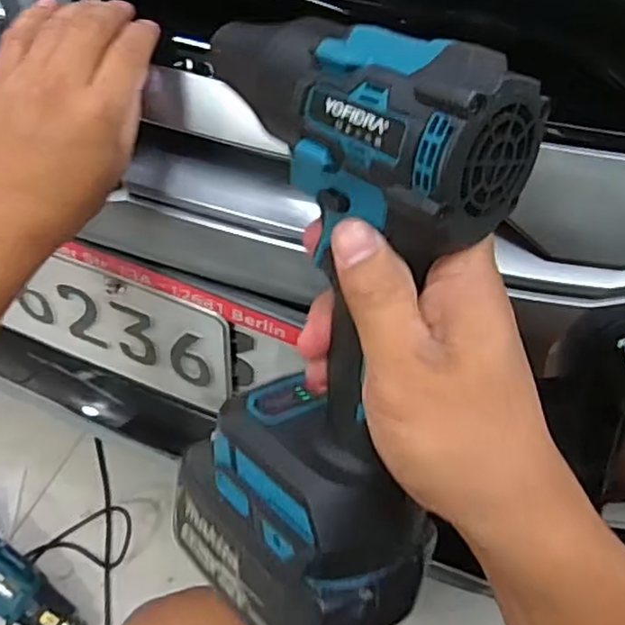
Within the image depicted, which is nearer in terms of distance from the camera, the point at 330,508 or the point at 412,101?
the point at 412,101

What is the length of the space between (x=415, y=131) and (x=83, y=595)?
1.087 metres

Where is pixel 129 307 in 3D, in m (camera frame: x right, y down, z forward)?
(-0.130, -0.007, 0.469)

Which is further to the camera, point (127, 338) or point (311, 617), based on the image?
point (127, 338)

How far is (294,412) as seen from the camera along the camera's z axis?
293 millimetres

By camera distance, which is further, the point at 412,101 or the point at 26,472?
the point at 26,472

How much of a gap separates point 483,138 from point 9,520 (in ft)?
3.776

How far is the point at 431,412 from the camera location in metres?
0.210

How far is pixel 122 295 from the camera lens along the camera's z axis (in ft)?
1.519

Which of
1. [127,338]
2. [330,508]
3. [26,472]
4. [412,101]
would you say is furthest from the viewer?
[26,472]

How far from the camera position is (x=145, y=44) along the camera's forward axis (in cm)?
34.3

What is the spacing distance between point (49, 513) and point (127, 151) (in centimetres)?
94.4

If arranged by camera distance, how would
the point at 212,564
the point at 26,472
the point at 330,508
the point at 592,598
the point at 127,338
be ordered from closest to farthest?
the point at 592,598 < the point at 330,508 < the point at 212,564 < the point at 127,338 < the point at 26,472

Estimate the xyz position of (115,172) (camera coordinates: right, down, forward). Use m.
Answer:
(-0.108, -0.079, 0.352)

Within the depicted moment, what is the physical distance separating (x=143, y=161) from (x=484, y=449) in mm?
298

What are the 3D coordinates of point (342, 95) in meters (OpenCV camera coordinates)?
(0.011, -0.077, 0.217)

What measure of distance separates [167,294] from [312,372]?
0.193m

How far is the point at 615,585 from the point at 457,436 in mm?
78

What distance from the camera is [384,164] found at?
21.2 cm

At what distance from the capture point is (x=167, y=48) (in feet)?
1.188

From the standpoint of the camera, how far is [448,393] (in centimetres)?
21.1

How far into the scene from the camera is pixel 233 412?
0.958ft

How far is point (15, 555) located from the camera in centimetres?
105.9
